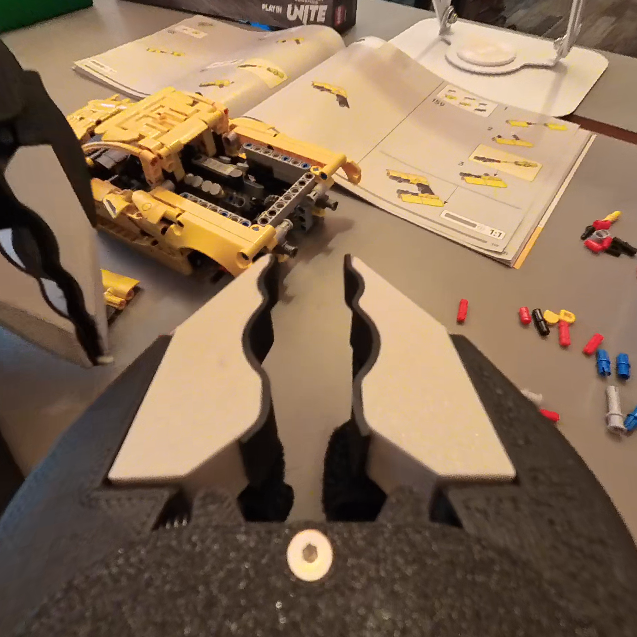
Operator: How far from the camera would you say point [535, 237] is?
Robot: roughly 259 mm
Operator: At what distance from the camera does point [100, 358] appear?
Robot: roughly 189 mm
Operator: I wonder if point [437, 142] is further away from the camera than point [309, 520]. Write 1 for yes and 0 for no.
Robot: 1
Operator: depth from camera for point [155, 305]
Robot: roughly 236 mm
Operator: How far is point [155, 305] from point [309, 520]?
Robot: roughly 155 mm
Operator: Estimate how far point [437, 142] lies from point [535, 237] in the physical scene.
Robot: roughly 124 mm
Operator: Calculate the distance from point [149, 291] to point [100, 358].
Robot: roughly 65 mm
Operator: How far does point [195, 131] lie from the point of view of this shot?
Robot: roughly 226 mm
